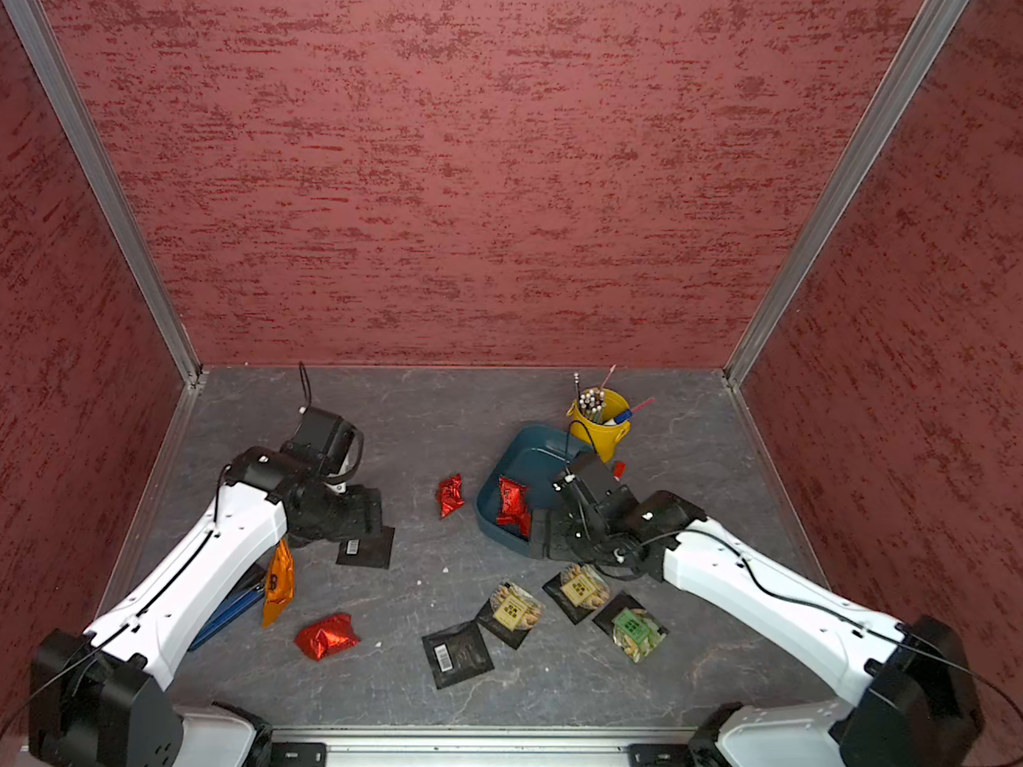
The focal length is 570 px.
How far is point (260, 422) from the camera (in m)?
1.147
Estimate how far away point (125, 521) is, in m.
1.033
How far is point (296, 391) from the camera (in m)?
1.198
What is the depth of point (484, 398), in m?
1.195
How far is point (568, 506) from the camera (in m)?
0.656
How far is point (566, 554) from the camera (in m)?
0.742
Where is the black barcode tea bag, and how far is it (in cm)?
(459, 652), 85.8 cm
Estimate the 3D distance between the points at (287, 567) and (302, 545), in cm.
20.5
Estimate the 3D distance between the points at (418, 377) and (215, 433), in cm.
42.7
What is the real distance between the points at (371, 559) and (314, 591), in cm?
10.4
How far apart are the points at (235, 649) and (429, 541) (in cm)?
34.3
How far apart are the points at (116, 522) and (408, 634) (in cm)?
55.5
